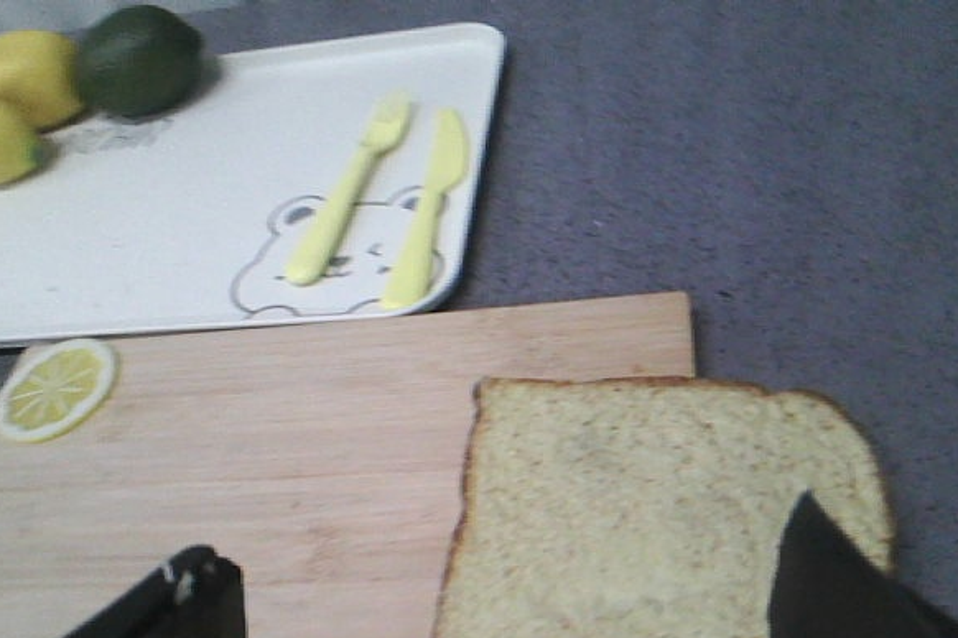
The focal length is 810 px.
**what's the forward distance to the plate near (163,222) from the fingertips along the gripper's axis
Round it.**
Estimated 39 centimeters.

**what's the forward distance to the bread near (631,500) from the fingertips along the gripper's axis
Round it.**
Estimated 15 centimeters.

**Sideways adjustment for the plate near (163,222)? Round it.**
Around 20 centimeters left.

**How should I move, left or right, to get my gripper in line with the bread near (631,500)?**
That's right.

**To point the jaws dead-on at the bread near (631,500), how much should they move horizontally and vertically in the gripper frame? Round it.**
Shift 5 centimeters right and 7 centimeters down.

